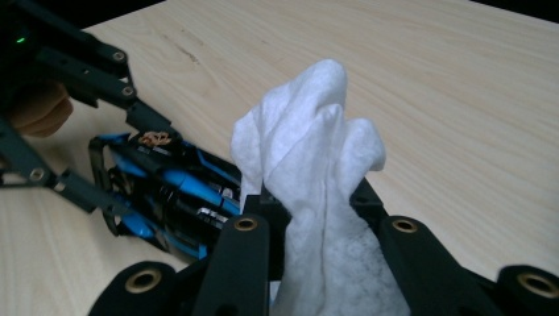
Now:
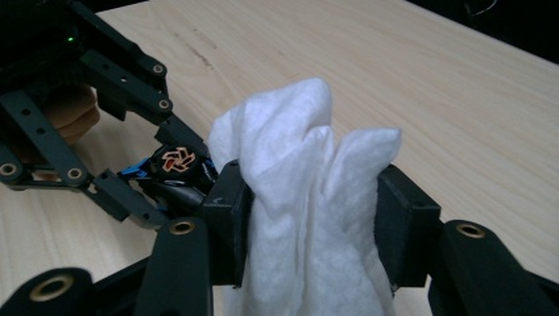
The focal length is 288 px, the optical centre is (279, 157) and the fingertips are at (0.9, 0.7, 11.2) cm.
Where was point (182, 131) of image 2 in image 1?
[148, 115]
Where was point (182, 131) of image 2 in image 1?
[148, 115]
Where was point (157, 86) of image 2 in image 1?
[121, 74]
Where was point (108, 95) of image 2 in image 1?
[75, 88]
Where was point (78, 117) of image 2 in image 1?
[50, 111]
